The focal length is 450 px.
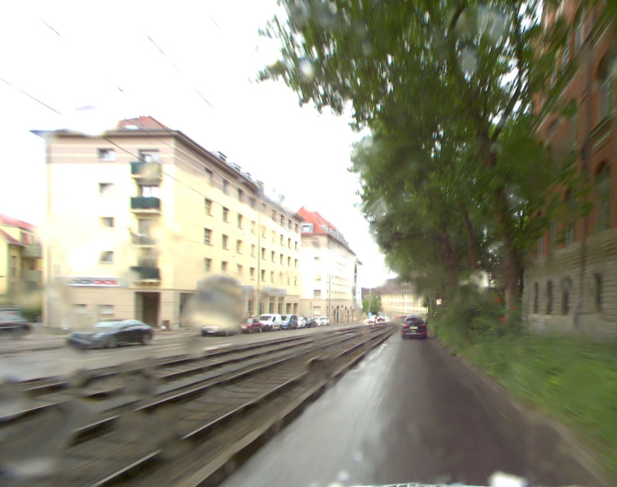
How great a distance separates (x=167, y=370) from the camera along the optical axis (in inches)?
562

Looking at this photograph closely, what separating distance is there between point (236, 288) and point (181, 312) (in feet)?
30.9

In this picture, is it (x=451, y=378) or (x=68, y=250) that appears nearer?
(x=451, y=378)

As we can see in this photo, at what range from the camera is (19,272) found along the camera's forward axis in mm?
56339

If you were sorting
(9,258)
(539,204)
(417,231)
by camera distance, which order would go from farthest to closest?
(9,258) > (417,231) > (539,204)

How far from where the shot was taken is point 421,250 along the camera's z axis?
41.1 m

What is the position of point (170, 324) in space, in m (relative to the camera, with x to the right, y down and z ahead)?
(-10.75, 6.70, 39.06)

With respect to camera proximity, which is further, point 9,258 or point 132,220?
point 9,258

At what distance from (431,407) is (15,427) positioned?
6291 millimetres

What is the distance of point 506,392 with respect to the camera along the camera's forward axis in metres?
7.33

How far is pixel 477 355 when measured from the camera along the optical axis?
12267 millimetres

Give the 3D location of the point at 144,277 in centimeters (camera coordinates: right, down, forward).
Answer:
(-1252, 292, 3928)

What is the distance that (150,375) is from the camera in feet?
43.7

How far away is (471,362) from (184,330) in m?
31.8

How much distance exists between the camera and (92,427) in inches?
278

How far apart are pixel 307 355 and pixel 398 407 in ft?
36.0

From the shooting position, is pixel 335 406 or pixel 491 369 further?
pixel 491 369

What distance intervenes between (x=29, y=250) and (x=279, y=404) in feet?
185

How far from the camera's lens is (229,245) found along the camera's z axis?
50.4m

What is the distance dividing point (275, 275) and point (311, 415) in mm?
57649

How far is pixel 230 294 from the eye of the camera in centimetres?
5010

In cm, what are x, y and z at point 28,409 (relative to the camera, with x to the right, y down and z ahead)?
(-494, 304, 904)

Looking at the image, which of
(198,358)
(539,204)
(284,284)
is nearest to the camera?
(539,204)
